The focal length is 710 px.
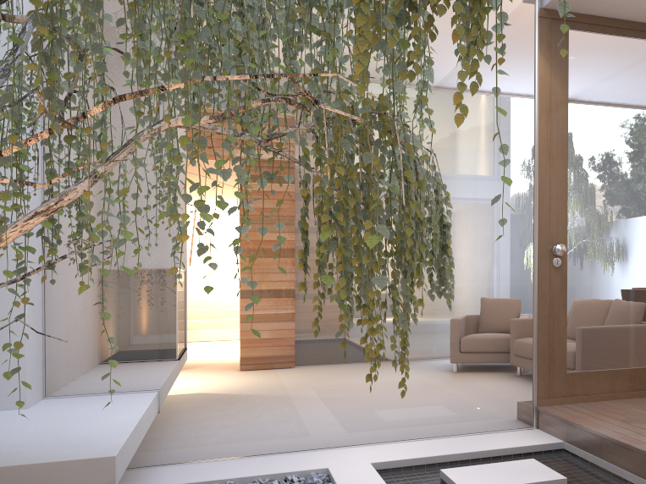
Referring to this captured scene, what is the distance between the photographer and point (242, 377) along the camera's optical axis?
13.1ft

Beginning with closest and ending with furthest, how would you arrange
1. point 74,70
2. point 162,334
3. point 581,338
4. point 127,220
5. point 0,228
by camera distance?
point 0,228
point 74,70
point 127,220
point 162,334
point 581,338

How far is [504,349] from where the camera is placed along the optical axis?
4.17m

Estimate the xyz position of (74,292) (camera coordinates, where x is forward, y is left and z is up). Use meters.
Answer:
(3.93, 1.17, -0.26)

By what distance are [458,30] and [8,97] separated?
701mm

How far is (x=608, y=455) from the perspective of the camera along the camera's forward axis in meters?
3.28

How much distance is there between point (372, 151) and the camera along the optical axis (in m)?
1.53

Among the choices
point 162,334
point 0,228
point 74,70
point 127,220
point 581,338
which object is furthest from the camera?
point 581,338

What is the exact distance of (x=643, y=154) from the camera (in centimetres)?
435

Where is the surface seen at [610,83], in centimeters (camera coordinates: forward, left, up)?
(435, -178, 104)

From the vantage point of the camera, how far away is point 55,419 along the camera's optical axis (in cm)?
328

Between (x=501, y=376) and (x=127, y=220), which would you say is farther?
(x=501, y=376)

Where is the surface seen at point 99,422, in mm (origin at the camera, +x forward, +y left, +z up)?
(3134, 846, -726)

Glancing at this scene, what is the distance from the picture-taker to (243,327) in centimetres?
401

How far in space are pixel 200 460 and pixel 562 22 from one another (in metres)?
3.26

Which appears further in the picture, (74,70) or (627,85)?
(627,85)

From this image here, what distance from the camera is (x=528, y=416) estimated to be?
4.17m

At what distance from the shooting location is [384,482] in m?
3.27

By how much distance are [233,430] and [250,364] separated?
0.36 meters

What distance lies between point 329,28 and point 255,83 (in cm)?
90

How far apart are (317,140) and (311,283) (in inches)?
75.2

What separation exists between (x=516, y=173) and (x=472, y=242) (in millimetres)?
506

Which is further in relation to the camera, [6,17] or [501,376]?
[501,376]
